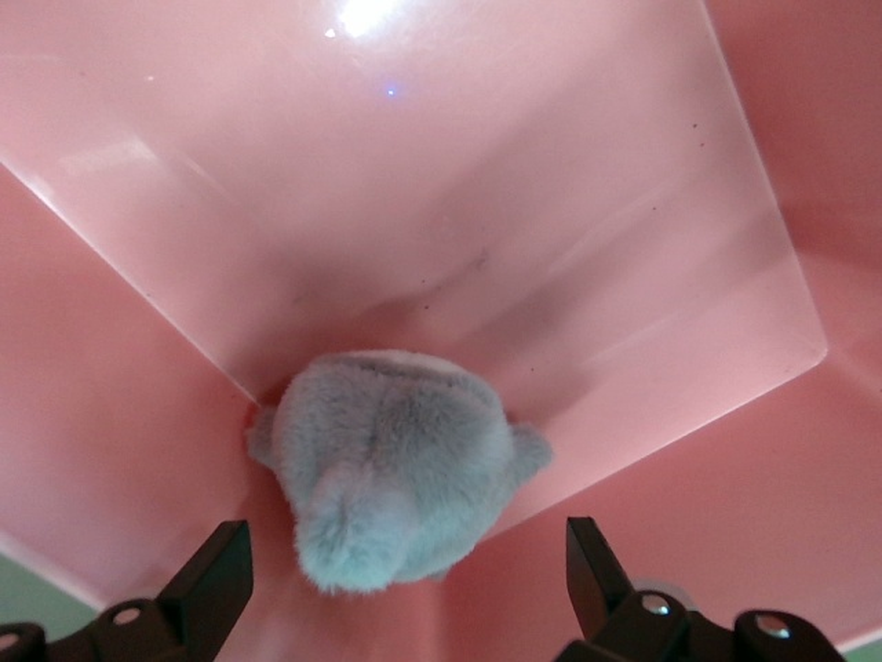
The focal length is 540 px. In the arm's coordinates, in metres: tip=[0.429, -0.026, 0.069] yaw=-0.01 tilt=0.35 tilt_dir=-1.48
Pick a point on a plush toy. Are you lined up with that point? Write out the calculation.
Plush toy: pixel (396, 455)
Where the gripper would land: (409, 527)
Offset right in the image: about -0.003 m
Offset up in the image: about 0.022 m
Image right, in the arm's axes = (cos(yaw), sin(yaw)) = (cos(-0.01), sin(-0.01)) = (1.000, -0.010)
Image up, in the arm's axes = (-sin(yaw), cos(yaw)) = (0.010, 1.000)
Move = offset right * image right + offset up * image up = -0.003 * (1.000, -0.010) + 0.022 * (0.010, 1.000) = (-0.003, 0.022) m
Target = tip + move = (0.429, -0.026) + (-0.003, 0.022) = (0.426, -0.004) m
Distance to move = sqrt((-0.003)^2 + 0.022^2) = 0.022 m
Lined up (within 0.02 m)? 0.022 >= 0.02, so no
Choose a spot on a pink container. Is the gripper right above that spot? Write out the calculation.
Pink container: pixel (604, 203)
Where the gripper would land: (409, 527)
Offset right in the image: about 0.073 m
Offset up in the image: about 0.081 m
Image right, in the arm's axes = (cos(yaw), sin(yaw)) = (cos(-0.01), sin(-0.01)) = (1.000, -0.010)
Image up, in the arm's axes = (-sin(yaw), cos(yaw)) = (0.010, 1.000)
Move = offset right * image right + offset up * image up = 0.073 * (1.000, -0.010) + 0.081 * (0.010, 1.000) = (0.074, 0.080) m
Target = tip + move = (0.429, -0.026) + (0.074, 0.080) = (0.503, 0.054) m
Distance to move = sqrt(0.074^2 + 0.080^2) = 0.109 m
Lined up (within 0.02 m)? 0.109 >= 0.02, so no
